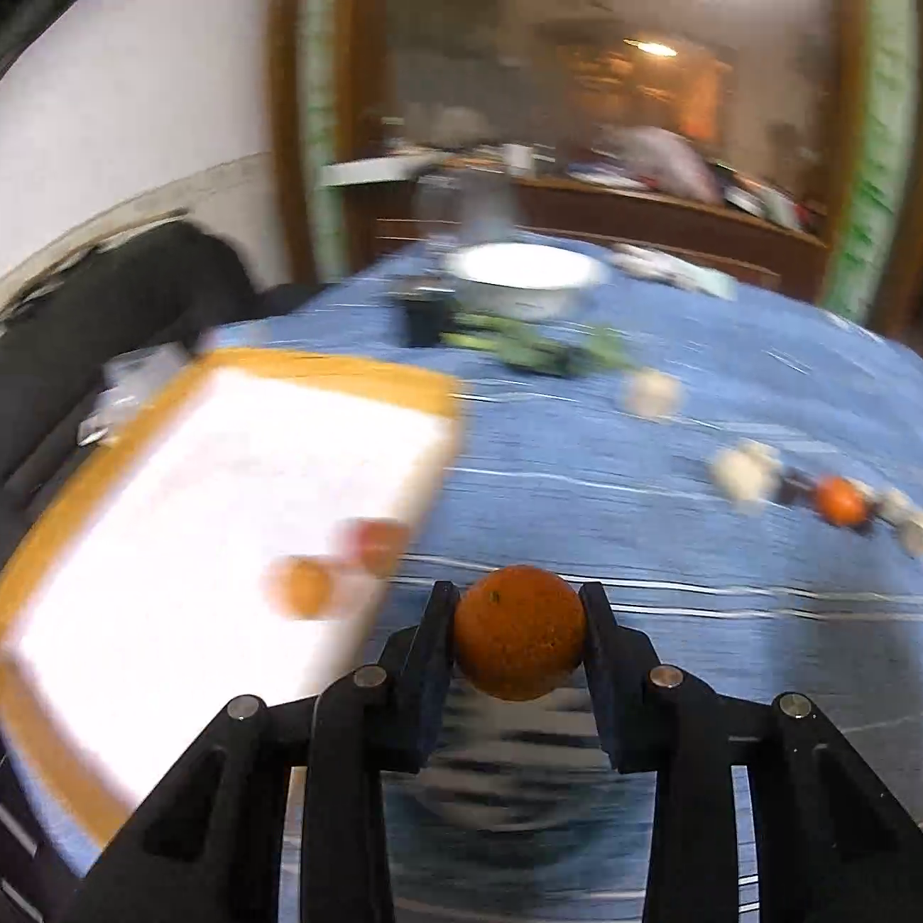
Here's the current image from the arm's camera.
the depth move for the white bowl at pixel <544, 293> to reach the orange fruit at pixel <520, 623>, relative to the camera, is closer
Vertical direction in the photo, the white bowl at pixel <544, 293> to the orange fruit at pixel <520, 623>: down.
